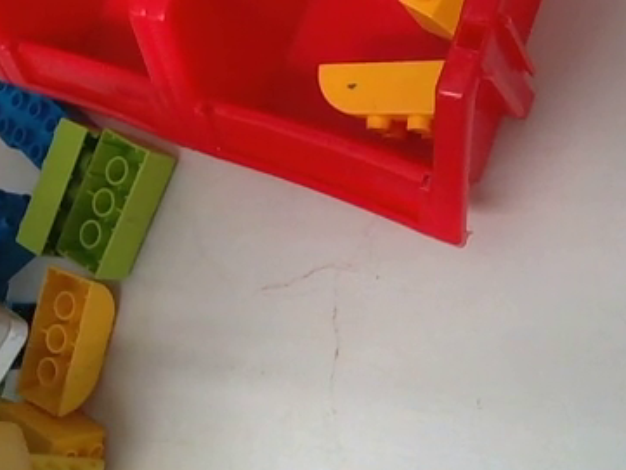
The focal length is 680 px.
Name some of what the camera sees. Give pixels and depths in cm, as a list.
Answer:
- round-topped orange-yellow brick (70, 339): 32.0 cm
- red tray (306, 155): 24.5 cm
- white table (564, 373): 23.6 cm

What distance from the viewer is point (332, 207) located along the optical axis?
28.4 centimetres

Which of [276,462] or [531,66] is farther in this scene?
[276,462]

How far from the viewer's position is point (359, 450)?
0.27 meters

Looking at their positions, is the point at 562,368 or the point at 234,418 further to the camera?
the point at 234,418

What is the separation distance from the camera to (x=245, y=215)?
0.30m

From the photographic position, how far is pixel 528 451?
23.9 cm

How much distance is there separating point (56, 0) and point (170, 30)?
0.13 metres

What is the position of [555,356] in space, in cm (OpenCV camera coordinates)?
(8.5, 4.3, 23.8)

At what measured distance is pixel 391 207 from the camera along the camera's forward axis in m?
0.24

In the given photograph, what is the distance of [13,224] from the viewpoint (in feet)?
1.13

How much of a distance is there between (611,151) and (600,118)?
0.041 ft

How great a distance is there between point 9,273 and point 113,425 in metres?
0.10

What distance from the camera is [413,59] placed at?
0.27 m

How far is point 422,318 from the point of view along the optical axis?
0.859ft

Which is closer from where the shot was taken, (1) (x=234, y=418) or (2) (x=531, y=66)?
(2) (x=531, y=66)

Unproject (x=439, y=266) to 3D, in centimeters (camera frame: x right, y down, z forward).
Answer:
(4.9, 1.2, 26.1)
